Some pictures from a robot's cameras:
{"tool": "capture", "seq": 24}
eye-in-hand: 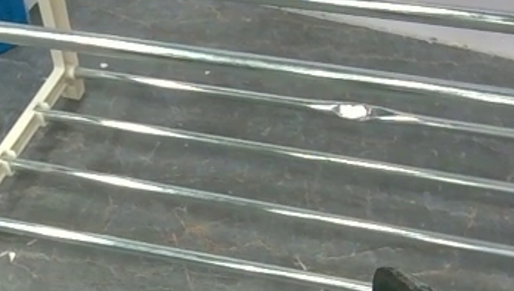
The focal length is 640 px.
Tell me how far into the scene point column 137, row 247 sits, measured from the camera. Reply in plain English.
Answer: The camera depth at point column 137, row 247 is 425 millimetres.
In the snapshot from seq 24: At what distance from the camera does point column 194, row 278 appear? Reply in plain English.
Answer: From where the picture was taken, point column 194, row 278 is about 427 millimetres away.
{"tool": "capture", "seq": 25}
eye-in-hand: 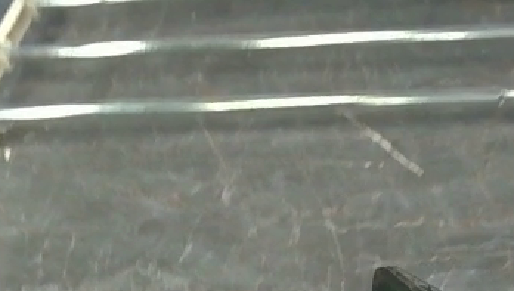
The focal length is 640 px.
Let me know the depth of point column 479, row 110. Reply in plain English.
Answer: Point column 479, row 110 lies at roughly 370 millimetres from the camera.
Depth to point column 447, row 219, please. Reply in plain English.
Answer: In this image, the depth of point column 447, row 219 is roughly 319 millimetres.
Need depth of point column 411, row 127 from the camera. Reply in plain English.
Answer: Point column 411, row 127 lies at roughly 365 millimetres from the camera.
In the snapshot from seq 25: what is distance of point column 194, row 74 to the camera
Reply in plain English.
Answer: As far as I can tell, point column 194, row 74 is 416 millimetres from the camera.
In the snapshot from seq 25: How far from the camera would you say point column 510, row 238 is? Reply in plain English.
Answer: The distance from the camera to point column 510, row 238 is 309 millimetres.
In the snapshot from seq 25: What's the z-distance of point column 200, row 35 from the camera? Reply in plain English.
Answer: From the lens, point column 200, row 35 is about 444 millimetres away.
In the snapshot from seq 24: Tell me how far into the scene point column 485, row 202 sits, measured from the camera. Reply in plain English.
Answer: From the lens, point column 485, row 202 is about 486 millimetres away.
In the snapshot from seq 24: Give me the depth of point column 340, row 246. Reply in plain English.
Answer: The estimated depth of point column 340, row 246 from the camera is 453 millimetres.
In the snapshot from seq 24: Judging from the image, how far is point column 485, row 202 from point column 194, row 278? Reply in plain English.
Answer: Measured in 3D, the distance from point column 485, row 202 to point column 194, row 278 is 223 millimetres.
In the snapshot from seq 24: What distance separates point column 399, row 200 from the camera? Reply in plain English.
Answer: Along the camera's viewing axis, point column 399, row 200 is 487 millimetres out.
